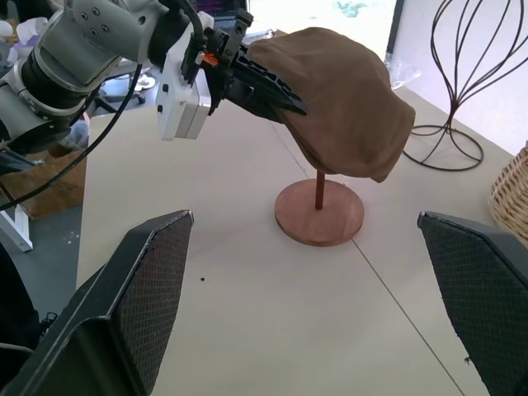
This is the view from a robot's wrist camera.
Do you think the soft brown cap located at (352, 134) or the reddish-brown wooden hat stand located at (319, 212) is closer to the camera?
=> The soft brown cap sits closer.
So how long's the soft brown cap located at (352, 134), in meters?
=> Around 0.19 m long.
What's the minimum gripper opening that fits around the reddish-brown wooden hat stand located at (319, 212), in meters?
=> Looks like 0.14 m.
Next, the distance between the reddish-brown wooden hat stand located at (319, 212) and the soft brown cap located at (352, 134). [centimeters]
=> It's about 20 cm.
